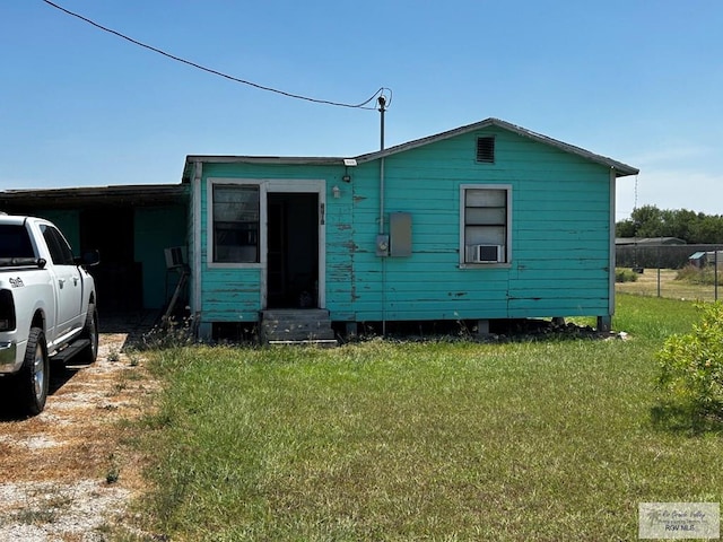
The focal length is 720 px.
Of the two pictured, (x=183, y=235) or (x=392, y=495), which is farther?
(x=183, y=235)

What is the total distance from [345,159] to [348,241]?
1.34 m

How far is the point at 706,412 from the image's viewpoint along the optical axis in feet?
21.1

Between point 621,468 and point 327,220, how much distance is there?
308 inches

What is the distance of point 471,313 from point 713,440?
700cm

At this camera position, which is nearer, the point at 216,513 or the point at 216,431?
the point at 216,513

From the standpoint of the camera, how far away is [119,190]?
45.8ft

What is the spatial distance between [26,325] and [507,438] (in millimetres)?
4084

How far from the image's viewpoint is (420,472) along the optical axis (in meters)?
4.71

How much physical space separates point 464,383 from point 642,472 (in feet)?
10.7

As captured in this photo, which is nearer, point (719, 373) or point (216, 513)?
point (216, 513)

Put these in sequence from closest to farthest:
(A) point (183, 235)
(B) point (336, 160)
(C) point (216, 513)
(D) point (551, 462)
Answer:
(C) point (216, 513)
(D) point (551, 462)
(B) point (336, 160)
(A) point (183, 235)

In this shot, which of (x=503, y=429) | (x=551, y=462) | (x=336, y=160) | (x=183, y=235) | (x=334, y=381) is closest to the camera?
(x=551, y=462)

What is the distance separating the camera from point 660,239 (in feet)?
208

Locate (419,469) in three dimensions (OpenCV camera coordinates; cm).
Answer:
(38, 131, 479)

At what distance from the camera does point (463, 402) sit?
688 cm

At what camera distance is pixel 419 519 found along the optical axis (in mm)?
3912

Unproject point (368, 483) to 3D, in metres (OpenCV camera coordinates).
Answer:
(0.05, 1.32, 4.48)

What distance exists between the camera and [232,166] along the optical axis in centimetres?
1164

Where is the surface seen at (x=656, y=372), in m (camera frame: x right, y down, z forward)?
(3.51, 1.20, 8.59)

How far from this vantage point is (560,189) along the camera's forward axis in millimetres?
12648

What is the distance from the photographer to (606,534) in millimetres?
3752

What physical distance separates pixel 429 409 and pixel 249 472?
235 centimetres
